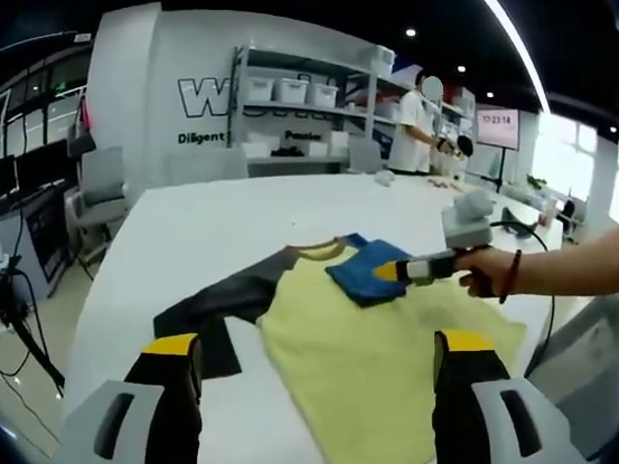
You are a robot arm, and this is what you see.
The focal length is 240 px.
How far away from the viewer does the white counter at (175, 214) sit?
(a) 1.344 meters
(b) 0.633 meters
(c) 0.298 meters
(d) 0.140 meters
b
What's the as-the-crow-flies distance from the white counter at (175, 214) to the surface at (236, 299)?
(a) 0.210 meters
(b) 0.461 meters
b
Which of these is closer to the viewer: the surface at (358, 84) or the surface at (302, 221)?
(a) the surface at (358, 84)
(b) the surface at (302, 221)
b
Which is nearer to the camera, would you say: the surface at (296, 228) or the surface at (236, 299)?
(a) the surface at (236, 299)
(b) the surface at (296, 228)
a
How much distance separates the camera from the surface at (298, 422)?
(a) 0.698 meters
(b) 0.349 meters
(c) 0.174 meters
c
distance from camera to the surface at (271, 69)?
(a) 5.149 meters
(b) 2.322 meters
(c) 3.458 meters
b
